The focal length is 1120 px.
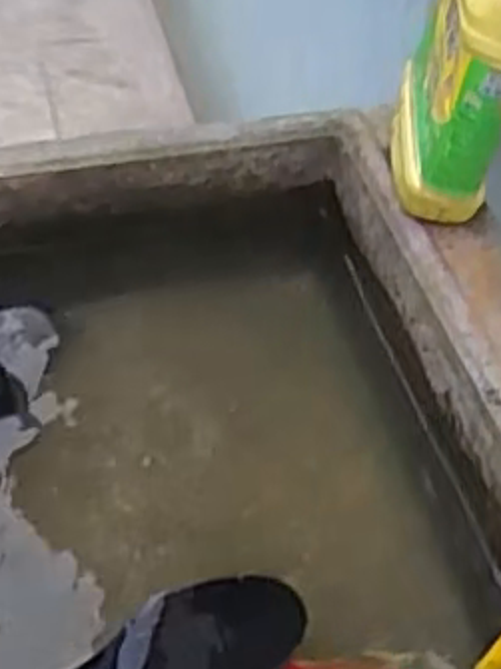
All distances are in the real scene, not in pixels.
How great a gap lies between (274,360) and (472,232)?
0.567 feet

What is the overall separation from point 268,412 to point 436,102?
0.810 ft

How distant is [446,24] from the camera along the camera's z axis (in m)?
0.724

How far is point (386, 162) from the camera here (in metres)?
0.806

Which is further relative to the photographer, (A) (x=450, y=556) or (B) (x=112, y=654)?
(A) (x=450, y=556)

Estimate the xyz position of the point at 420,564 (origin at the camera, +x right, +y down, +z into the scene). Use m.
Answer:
(0.112, 0.152, 0.736)

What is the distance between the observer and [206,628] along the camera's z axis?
647 millimetres

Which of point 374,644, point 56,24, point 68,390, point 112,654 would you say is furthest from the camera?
point 56,24

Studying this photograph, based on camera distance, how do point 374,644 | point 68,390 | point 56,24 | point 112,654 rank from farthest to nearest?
point 56,24, point 68,390, point 374,644, point 112,654

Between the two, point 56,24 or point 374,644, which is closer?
point 374,644

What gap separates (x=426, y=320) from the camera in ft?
2.388

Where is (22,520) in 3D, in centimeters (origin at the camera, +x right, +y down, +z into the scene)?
(-13.9, 11.3, 69.3)

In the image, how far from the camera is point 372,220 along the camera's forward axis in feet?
2.591

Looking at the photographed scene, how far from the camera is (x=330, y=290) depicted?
867 mm

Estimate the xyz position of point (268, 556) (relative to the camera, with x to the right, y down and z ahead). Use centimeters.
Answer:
(1.2, 14.7, 74.3)

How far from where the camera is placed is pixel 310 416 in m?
0.807

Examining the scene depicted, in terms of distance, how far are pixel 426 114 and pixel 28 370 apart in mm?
317

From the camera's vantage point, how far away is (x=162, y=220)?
84.6 centimetres

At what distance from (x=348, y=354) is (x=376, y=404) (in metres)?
0.046

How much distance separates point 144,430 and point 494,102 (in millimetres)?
319

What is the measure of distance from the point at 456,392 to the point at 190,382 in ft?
0.673

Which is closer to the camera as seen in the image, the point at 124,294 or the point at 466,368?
the point at 466,368

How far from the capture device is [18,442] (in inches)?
29.16
